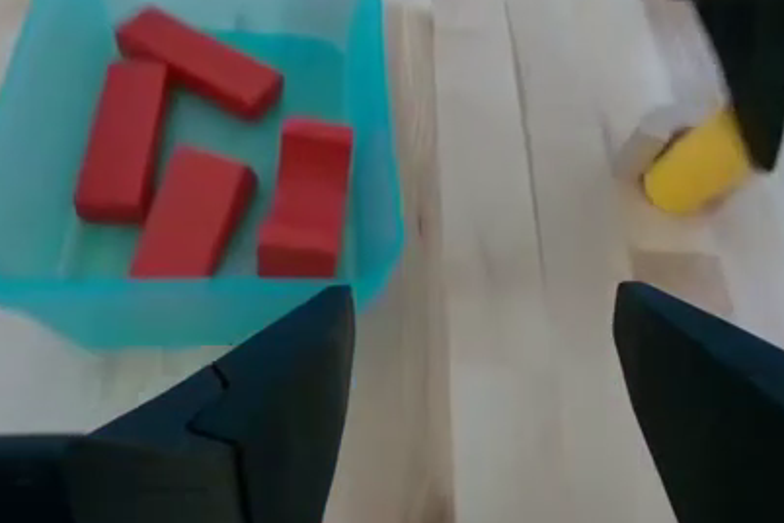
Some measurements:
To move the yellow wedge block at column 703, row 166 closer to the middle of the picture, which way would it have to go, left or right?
Left.
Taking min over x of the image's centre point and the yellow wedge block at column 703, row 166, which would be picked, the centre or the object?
The centre.
